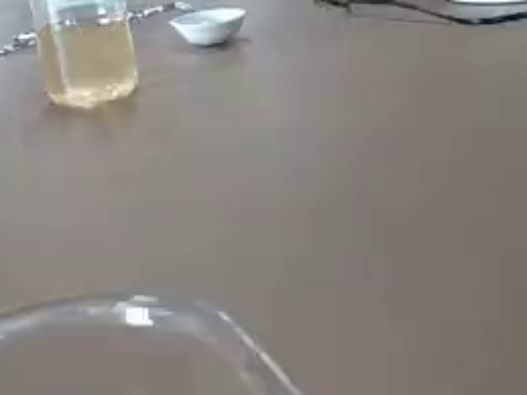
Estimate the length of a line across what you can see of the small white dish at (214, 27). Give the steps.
Actual size ≈ 6.0 cm
Edges: (173, 27), (241, 27)
Size in the image = 241 − 173 = 68 px
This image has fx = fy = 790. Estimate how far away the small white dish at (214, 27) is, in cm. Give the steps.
Distance from the camera = focal length × actual size / size in the image = 790 × 6.0 / 68 = 69.7 cm
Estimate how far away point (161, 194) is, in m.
0.383
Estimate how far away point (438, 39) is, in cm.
61.0
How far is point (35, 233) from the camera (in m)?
0.360
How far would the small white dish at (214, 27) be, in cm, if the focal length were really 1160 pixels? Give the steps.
Distance from the camera = focal length × actual size / size in the image = 1160 × 6.0 / 68 = 102.4 cm
